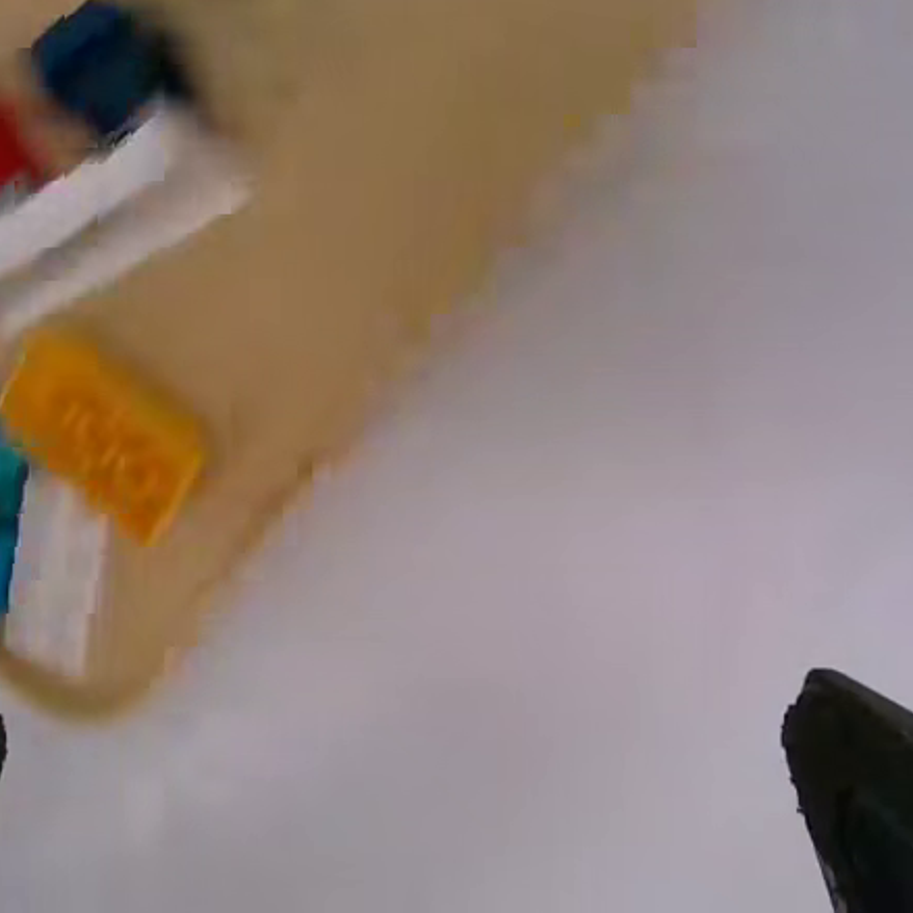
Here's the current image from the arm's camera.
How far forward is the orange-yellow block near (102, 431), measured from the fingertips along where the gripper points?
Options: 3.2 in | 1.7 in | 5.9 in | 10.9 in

5.9 in

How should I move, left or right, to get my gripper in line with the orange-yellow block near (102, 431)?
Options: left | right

left

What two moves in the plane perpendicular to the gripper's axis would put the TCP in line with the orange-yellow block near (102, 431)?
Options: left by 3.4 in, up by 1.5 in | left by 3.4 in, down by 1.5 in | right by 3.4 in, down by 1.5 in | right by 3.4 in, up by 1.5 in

left by 3.4 in, down by 1.5 in

